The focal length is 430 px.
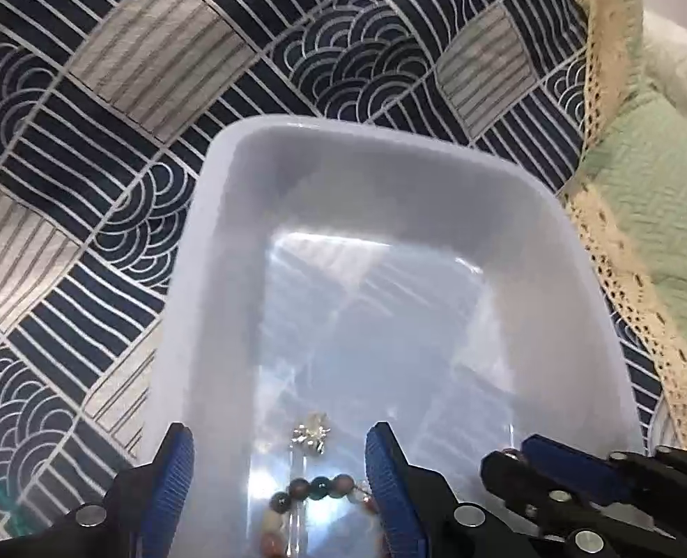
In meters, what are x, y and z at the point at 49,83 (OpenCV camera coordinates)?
(-0.140, -0.105, 0.162)

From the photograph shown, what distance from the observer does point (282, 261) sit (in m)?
0.25

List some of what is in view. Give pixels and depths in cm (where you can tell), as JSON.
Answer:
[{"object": "multicoloured bead bracelet", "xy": [334, 488]}, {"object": "small silver flower ornament", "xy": [311, 434], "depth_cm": 19.4}, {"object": "translucent white tub", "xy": [414, 176], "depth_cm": 25.5}]

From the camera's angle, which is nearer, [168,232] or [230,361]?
[230,361]

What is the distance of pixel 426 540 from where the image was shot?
71 millimetres

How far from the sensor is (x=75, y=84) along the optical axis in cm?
17.0

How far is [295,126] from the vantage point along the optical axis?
0.23 meters

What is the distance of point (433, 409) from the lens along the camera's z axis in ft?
0.72

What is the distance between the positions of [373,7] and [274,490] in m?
0.25

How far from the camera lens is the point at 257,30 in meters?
0.19

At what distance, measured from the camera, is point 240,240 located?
19.7 centimetres

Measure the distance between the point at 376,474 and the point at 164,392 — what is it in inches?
2.80

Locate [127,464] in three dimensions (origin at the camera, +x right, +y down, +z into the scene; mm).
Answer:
(-96, 83, 162)

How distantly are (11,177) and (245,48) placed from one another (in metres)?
0.14

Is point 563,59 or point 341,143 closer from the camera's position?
point 341,143

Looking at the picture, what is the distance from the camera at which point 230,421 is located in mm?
161

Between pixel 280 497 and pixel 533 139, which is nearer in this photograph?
pixel 280 497
